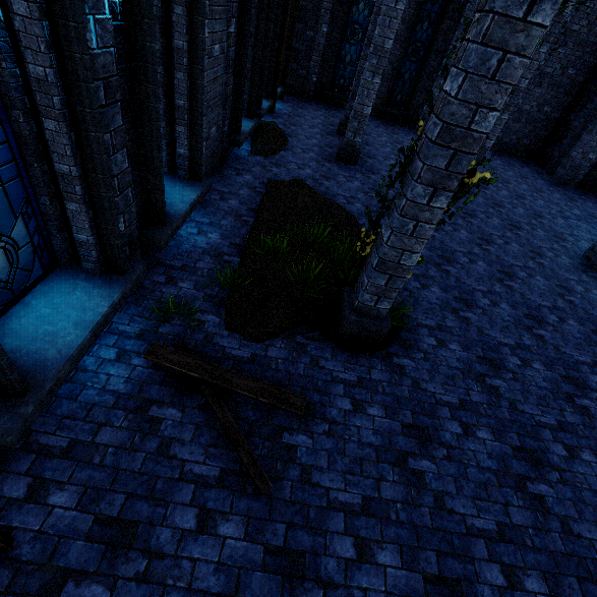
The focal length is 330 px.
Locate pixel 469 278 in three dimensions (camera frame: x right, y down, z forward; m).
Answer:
(3.76, -0.45, 7.15)

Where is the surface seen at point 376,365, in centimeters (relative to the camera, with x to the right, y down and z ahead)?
(115, 98, 476)

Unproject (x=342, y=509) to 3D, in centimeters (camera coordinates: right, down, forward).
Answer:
(44, 213, 330)

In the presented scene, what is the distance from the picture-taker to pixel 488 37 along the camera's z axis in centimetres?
262

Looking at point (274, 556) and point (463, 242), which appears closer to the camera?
point (274, 556)

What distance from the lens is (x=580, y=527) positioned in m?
3.69

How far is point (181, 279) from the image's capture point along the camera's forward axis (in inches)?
204

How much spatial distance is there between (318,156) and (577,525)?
10.5 metres

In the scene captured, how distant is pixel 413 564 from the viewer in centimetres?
308

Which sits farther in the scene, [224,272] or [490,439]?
[224,272]

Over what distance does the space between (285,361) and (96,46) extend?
3.90m

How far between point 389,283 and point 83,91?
3738mm

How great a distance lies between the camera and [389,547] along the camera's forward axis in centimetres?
314

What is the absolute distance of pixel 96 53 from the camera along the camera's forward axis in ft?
9.88

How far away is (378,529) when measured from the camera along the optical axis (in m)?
3.24

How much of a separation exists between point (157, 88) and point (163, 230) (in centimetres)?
188

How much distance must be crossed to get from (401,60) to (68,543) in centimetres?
1983

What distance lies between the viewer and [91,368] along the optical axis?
3792mm

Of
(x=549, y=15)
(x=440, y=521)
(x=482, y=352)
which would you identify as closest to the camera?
(x=549, y=15)

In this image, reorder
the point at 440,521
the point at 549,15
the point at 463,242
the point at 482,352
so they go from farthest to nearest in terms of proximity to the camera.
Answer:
the point at 463,242
the point at 482,352
the point at 440,521
the point at 549,15

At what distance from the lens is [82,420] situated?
3371 mm

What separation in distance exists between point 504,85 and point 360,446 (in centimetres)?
386

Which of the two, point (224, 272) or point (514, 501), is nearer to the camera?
point (514, 501)
